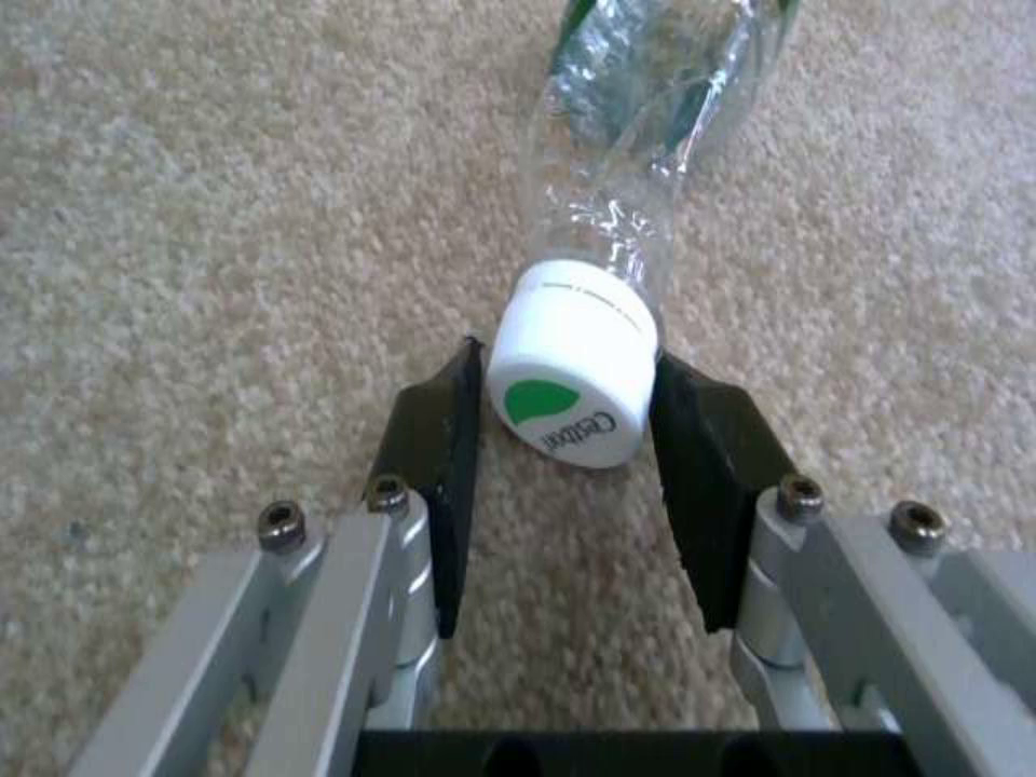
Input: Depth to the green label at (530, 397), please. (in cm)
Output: approximately 10.3 cm
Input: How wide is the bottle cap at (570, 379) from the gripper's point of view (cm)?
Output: approximately 3.2 cm
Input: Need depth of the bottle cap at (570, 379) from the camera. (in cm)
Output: approximately 9.6 cm
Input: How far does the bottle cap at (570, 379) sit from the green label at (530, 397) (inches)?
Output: approximately 0.4 in
